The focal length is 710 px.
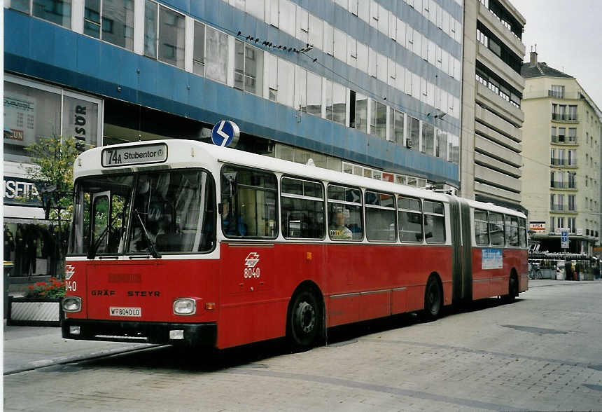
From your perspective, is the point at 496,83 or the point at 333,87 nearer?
the point at 333,87

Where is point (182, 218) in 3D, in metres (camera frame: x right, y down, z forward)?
(-1.49, 0.16, 8.88)

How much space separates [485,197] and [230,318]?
52.9m

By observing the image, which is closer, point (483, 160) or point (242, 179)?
point (242, 179)

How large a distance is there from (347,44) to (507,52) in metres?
36.4

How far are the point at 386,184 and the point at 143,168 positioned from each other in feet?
20.5

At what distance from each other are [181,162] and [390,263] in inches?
251

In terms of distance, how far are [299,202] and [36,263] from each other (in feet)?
38.2

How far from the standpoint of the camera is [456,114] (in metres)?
48.2

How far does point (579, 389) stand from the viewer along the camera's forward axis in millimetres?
8094

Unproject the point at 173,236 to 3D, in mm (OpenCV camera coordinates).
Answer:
(-1595, 382, 8898)

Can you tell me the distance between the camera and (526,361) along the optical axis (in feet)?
33.1

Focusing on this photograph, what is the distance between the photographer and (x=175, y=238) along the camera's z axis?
8.89m

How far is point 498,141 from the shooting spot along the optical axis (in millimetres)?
62031

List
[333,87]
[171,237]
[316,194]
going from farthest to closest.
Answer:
[333,87], [316,194], [171,237]

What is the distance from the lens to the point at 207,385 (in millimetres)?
7988

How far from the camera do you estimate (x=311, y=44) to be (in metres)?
30.2

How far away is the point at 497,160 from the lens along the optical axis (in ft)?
204

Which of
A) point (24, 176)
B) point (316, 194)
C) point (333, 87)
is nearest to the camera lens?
point (316, 194)

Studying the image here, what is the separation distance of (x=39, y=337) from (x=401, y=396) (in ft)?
24.6

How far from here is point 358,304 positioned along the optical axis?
12.8m

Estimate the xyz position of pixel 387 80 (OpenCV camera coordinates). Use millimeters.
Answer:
(4555, -6621, 37344)

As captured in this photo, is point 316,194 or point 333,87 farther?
point 333,87
